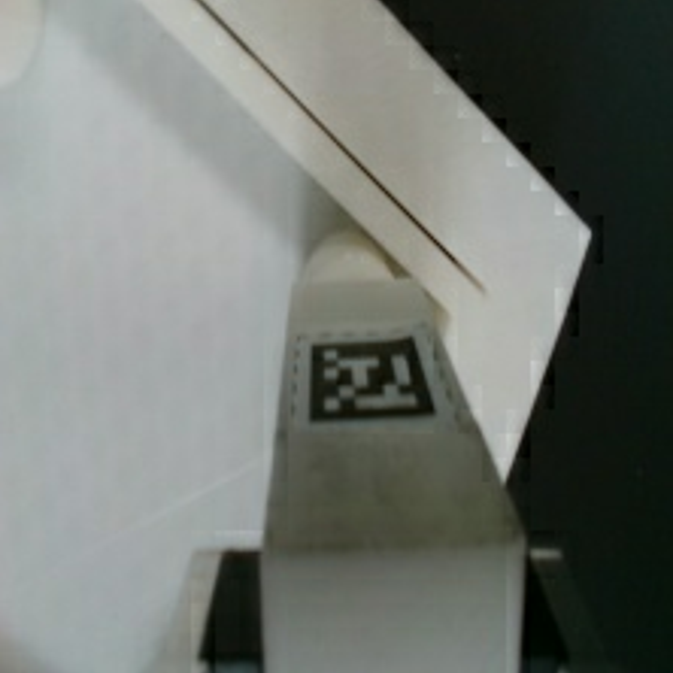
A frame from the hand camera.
How far away does point <107, 165> sit from the point where this was shot? Measure in mm. 139
How far is point <131, 459> from me, looking through this camera? Measure in mm. 151
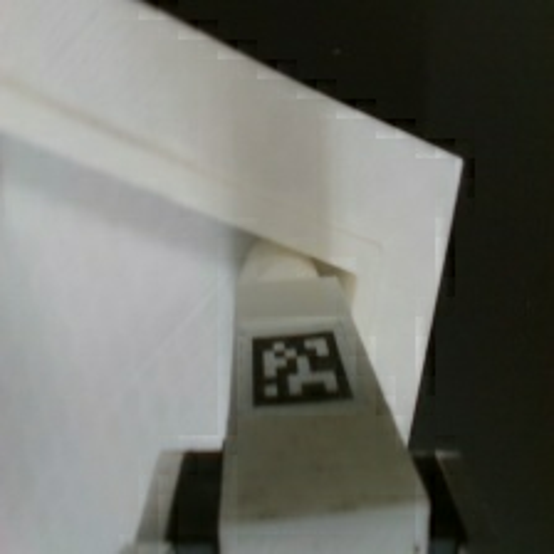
How far away does point <228, 161> sit from the point where this was shot? Measure in mm. 113
How far is point <159, 260> from me, looking through this camera? Measure in mm. 143
